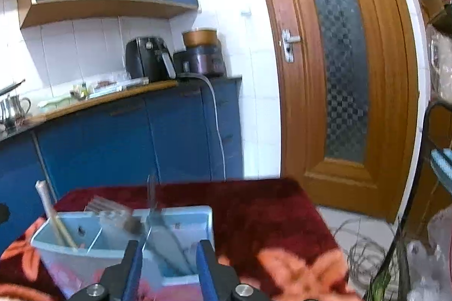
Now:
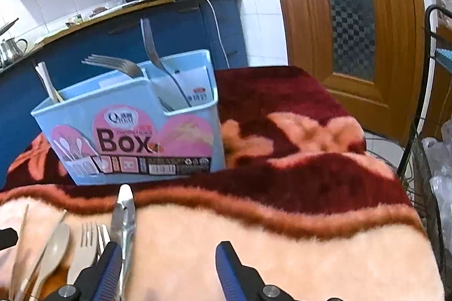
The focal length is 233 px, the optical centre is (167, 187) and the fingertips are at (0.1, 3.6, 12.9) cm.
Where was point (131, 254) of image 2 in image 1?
out of view
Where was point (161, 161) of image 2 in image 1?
out of view
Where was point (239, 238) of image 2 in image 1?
out of view
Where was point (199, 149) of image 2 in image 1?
out of view
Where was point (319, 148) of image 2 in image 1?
[302, 289]
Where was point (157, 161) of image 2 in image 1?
out of view
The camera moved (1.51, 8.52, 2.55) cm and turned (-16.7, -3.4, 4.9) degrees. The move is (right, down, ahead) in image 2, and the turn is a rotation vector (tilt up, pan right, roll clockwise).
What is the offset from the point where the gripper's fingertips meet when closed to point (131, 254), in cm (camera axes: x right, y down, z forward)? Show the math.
In image 1: out of view, so can't triangulate
Depth: about 17.8 cm
Right of the camera = (x - centre x) * depth / focal length = (131 - 167) * 17.8 / 233 = -2.8 cm
Down from the camera = (y - centre y) * depth / focal length = (254 - 187) * 17.8 / 233 = 5.1 cm
From the fingertips = (right, down, depth) - fingertips = (-2.8, 5.1, 17.8) - (0.1, 3.6, 12.9) = (-2.9, 1.5, 4.9) cm
If I closed now, would that point be between the fingertips? no
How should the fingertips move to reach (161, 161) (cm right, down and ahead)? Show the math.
In image 1: out of view, so can't triangulate
Depth: about 22.4 cm
Right of the camera = (x - centre x) * depth / focal length = (161 - 167) * 22.4 / 233 = -0.6 cm
Down from the camera = (y - centre y) * depth / focal length = (161 - 187) * 22.4 / 233 = -2.5 cm
From the fingertips = (right, down, depth) - fingertips = (-0.6, -2.5, 22.4) - (0.1, 3.6, 12.9) = (-0.7, -6.1, 9.5) cm
If I closed now, would that point be between the fingertips? no
